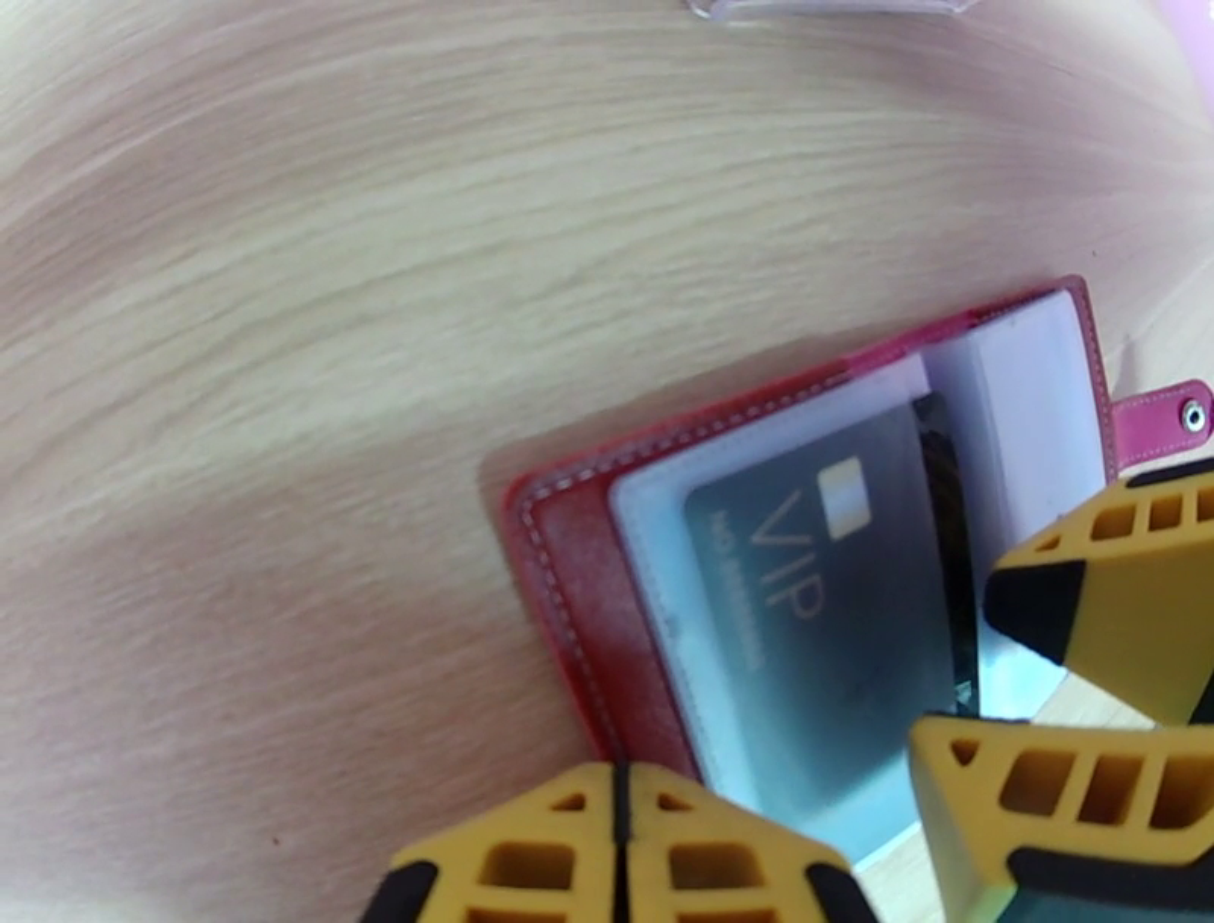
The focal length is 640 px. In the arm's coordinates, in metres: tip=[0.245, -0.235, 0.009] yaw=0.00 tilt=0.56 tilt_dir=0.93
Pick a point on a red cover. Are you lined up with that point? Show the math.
Red cover: at (562, 539)
Going straight down, the gripper lands at: (615, 773)
Offset right in the picture ≈ -0.009 m
Offset up in the picture ≈ 0.039 m
Picture right, in the arm's axes = (cos(yaw), sin(yaw)) = (cos(0.00), sin(0.00)) = (1.000, 0.000)
Picture up, in the arm's axes = (-sin(yaw), cos(yaw)) = (0.000, 1.000)
Move = offset right × picture right + offset up × picture up = -0.009 × (1.000, 0.000) + 0.039 × (0.000, 1.000) = (-0.009, 0.039) m
Goal = tip + move = (0.245, -0.235) + (-0.009, 0.039) = (0.236, -0.196) m
Distance to move = √((-0.009)² + 0.039²) = 0.040 m
Lined up (within 0.02 m)? 0.040 ≥ 0.02, so no
